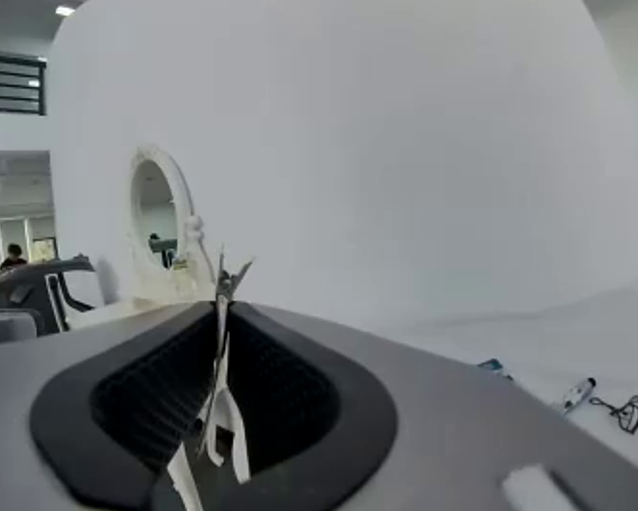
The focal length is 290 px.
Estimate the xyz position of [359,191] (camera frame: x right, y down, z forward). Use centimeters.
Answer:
(11.6, -17.2, 81.7)

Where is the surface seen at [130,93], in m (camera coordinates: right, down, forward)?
(-1.032, -0.876, 1.210)

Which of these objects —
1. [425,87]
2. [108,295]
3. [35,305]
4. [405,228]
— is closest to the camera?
[425,87]

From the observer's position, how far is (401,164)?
2.450 ft

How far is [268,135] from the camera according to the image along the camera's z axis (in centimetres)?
89.6

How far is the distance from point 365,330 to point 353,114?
623mm

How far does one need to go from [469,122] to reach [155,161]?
1235mm

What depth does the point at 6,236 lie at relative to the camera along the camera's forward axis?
489.8cm

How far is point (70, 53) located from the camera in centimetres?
156.2

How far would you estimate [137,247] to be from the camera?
1.381 meters

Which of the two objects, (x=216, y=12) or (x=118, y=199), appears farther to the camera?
(x=118, y=199)

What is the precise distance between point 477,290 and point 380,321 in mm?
273

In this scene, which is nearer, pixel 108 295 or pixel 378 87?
pixel 378 87

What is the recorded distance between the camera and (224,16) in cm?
82.7

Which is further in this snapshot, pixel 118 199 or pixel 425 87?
pixel 118 199

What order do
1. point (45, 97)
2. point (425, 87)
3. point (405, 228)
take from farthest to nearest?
point (45, 97)
point (405, 228)
point (425, 87)

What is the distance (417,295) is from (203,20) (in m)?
1.276

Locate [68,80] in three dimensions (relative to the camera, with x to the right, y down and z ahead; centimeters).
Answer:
(-222.6, -150.1, 164.5)

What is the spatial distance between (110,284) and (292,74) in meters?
1.892

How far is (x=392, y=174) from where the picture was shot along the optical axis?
0.765 metres

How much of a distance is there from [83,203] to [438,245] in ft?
7.858

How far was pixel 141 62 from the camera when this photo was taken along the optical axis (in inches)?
43.63

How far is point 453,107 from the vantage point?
64.9 centimetres
